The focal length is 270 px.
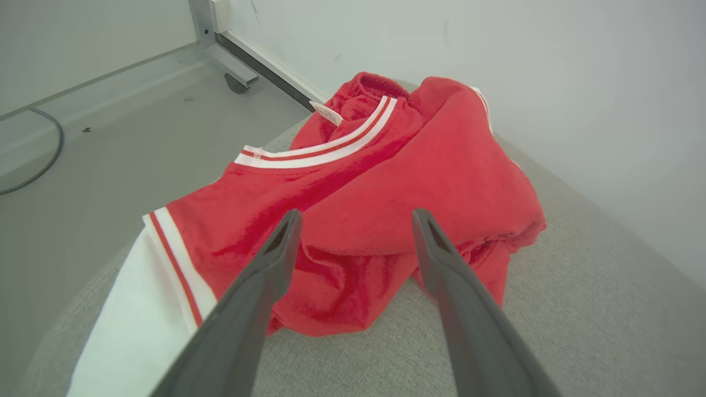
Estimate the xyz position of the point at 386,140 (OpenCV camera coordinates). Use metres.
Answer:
(0.026, -0.055, 0.211)

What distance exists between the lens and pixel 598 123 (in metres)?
0.412

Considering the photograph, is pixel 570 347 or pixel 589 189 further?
pixel 589 189

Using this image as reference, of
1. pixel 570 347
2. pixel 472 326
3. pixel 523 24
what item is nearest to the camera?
pixel 472 326

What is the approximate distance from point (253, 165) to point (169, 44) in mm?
705

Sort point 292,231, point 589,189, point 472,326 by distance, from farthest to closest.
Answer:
point 589,189 > point 292,231 > point 472,326

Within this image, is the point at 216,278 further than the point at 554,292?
No

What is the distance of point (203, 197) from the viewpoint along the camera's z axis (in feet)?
0.694

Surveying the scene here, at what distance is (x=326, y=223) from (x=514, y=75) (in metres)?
0.448

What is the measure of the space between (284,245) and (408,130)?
16.2cm

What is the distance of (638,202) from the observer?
0.442 m

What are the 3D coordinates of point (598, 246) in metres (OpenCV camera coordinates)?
(0.306, 0.046, 0.326)

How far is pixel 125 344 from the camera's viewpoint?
14.6cm

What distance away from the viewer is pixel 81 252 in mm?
475

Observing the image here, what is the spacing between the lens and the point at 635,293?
29.9 centimetres

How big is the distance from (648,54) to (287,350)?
56.2 cm

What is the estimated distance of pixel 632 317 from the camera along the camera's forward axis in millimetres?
274

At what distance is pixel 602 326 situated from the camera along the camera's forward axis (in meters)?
0.255

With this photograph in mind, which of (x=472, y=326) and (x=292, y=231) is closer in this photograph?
(x=472, y=326)

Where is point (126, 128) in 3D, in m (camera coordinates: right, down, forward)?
(-0.574, -0.209, 0.660)

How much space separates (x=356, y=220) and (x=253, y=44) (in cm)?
73.6

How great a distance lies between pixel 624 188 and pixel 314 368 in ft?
1.889

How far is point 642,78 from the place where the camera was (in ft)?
1.156
